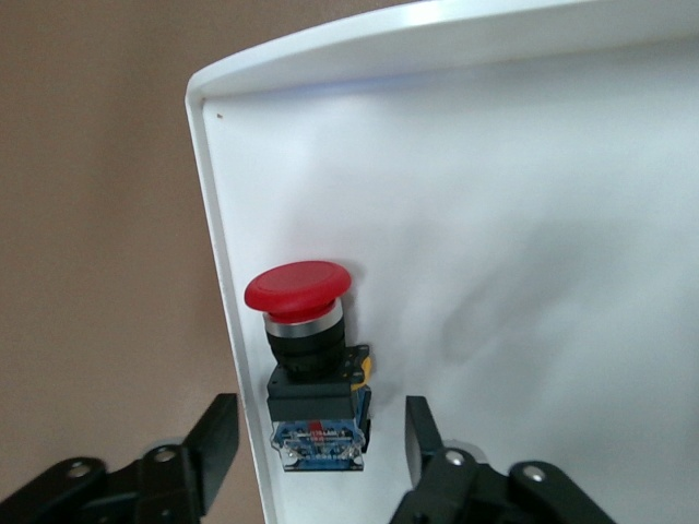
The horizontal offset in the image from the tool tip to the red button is 9 mm to the left.
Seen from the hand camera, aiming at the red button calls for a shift up.
